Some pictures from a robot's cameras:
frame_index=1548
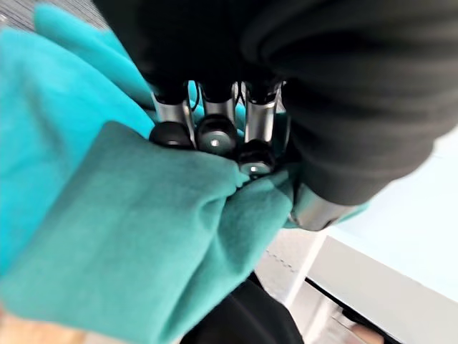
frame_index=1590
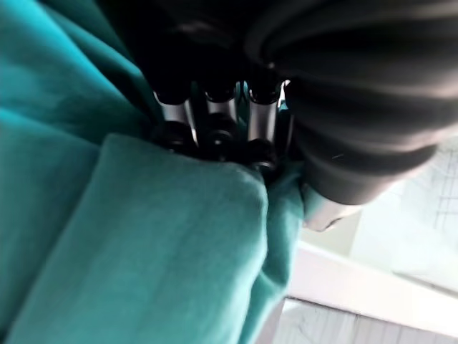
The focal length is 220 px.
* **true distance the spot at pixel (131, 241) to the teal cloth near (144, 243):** 0.5 cm
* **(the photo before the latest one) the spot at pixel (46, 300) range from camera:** 7.0 cm
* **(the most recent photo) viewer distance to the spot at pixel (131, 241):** 8.0 cm
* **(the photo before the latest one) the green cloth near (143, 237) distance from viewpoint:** 8.0 cm
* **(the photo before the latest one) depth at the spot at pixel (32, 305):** 6.9 cm
